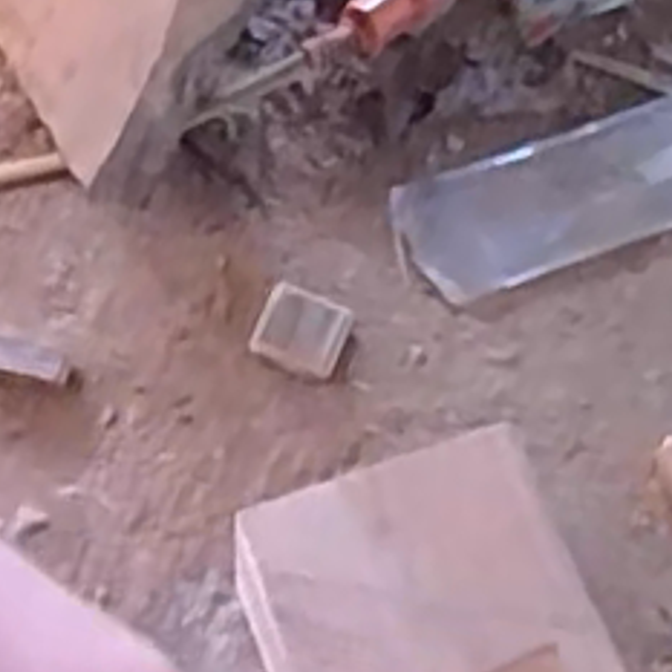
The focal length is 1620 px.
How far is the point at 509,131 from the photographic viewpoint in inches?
26.29

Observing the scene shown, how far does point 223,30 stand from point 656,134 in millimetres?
210

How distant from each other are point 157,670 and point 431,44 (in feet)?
1.318

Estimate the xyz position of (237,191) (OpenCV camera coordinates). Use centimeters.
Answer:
(-3.9, -5.8, 64.7)

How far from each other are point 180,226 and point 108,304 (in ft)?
0.139

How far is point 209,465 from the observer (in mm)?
600

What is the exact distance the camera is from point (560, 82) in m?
0.675

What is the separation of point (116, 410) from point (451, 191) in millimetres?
161

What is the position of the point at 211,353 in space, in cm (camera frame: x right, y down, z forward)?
(-4.7, 0.6, 61.8)

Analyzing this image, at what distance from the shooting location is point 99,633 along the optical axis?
1.078ft

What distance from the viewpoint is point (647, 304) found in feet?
2.087

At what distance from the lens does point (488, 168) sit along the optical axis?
66.1cm

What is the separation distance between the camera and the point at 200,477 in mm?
598

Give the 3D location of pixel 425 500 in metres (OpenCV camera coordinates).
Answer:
(0.028, 0.052, 0.520)

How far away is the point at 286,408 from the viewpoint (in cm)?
60.9

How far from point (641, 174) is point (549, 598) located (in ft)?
0.727

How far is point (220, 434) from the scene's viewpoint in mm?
605
